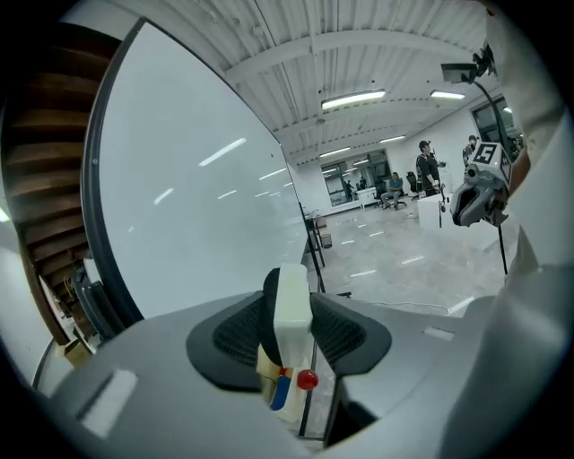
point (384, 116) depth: 107.0 in
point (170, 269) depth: 5.1 in
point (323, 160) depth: 170.4 in
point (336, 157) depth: 165.8 in
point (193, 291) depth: 5.9 in
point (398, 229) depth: 96.2 in
